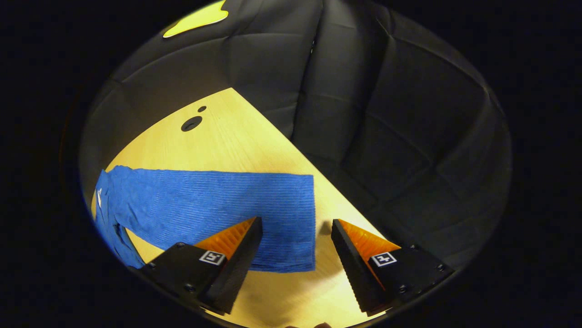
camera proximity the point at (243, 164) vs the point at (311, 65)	The point at (243, 164)
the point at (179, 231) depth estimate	11.4 cm
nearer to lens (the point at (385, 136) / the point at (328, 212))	The point at (328, 212)
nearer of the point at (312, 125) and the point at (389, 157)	The point at (389, 157)
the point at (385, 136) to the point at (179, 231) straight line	51.7 cm
